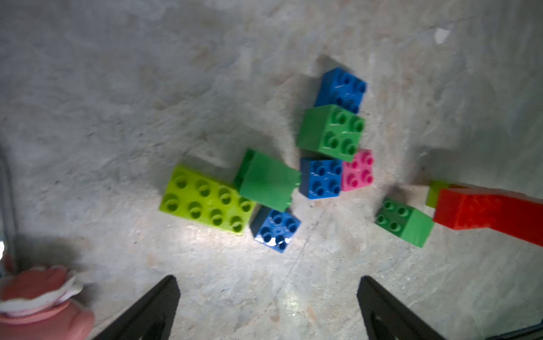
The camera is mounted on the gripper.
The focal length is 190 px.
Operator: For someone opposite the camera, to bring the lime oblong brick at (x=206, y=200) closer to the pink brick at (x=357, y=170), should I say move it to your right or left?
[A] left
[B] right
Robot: A
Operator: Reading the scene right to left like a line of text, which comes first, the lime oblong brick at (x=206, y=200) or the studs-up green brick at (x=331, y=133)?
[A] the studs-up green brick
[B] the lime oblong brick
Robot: A
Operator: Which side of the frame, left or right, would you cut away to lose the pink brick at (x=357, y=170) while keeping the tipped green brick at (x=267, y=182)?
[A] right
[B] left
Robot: A
